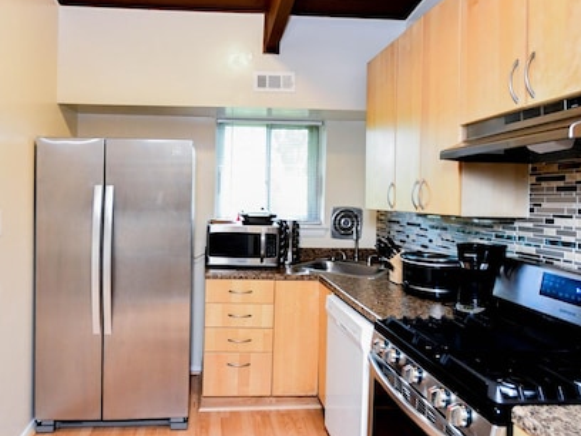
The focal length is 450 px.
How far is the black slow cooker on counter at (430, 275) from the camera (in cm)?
207.2
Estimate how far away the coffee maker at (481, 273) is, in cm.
185.1
